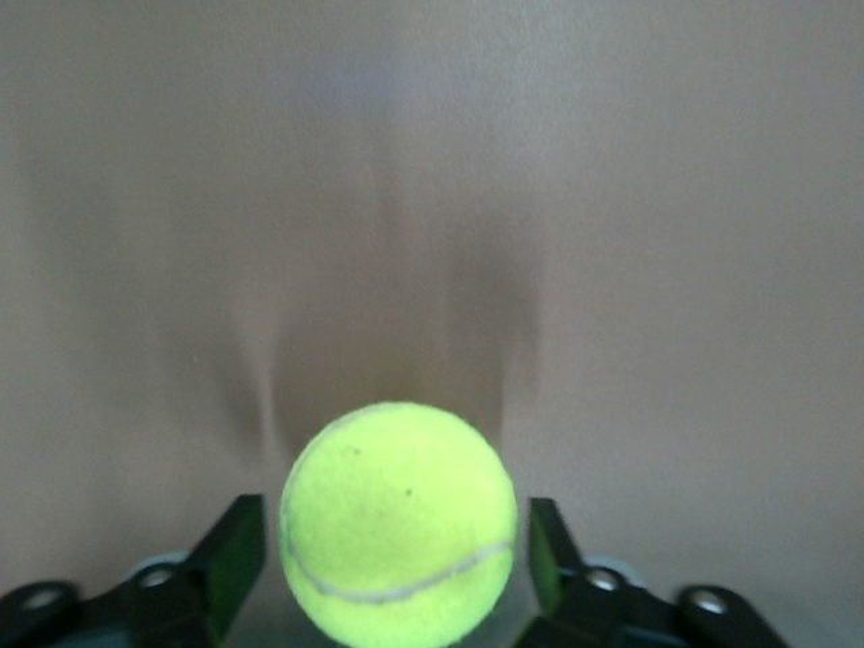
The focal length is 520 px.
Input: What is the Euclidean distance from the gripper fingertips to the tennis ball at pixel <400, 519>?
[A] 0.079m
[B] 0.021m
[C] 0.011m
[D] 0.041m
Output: D
